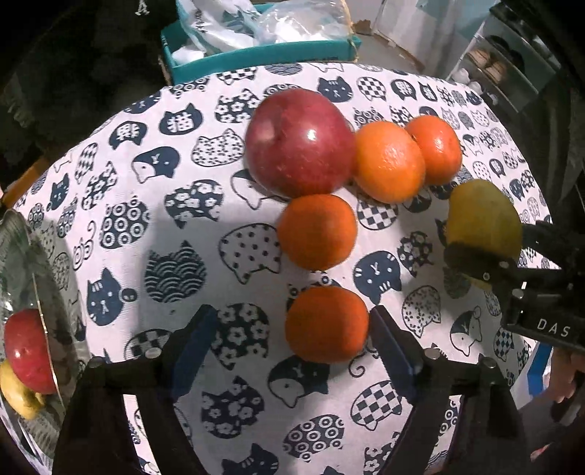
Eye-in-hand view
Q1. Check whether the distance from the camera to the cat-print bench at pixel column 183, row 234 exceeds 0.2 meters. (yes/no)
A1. No.

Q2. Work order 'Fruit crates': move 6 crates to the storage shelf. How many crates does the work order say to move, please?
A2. 6 crates

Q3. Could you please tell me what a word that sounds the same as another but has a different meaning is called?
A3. A homophone

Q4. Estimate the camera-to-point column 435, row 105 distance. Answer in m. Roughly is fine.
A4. 0.21

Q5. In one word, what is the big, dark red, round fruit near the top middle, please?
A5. Apple

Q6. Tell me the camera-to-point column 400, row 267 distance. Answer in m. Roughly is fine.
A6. 0.16

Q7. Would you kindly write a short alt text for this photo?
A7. A black robotic gripper holds a round item above a cat-patterned surface with an apple and several orange fruits.

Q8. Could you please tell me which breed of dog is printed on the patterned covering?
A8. They're cats, not dogs.

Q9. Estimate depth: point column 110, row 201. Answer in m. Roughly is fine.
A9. 0.12

